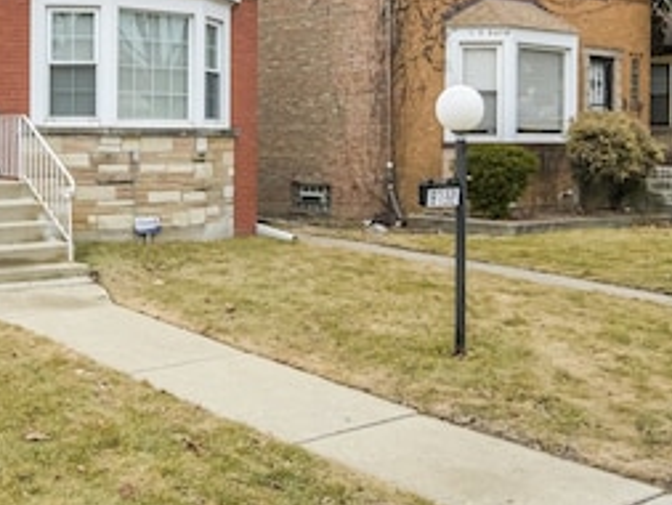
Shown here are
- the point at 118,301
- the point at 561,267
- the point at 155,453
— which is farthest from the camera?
the point at 561,267

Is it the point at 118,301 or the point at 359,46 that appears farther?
the point at 359,46

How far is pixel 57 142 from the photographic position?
1158 centimetres

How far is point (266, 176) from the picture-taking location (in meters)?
18.1

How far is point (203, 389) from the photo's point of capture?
20.0 feet

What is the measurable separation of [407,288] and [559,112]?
932 cm

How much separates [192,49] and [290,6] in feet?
16.9

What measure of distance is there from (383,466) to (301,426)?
2.30 feet

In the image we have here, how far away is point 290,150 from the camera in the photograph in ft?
57.7

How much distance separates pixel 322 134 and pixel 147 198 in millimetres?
5405

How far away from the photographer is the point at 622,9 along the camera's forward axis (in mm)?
20008

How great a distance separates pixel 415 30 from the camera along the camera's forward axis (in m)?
16.2

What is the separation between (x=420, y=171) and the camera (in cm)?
1644

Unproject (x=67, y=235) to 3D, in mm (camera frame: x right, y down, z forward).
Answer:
(-2923, -181, 10070)

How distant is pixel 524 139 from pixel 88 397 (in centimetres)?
1281

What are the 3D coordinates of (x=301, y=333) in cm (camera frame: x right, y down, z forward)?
(-30, 63, 771)

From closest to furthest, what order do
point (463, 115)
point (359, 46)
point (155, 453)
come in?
point (155, 453) → point (463, 115) → point (359, 46)

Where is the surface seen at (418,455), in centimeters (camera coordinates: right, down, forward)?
(40, 103, 515)

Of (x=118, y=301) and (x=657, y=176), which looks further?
(x=657, y=176)

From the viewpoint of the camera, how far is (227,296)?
9075mm

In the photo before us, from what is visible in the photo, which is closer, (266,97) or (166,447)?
(166,447)

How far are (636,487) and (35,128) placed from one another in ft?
27.8

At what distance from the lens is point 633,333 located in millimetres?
8258
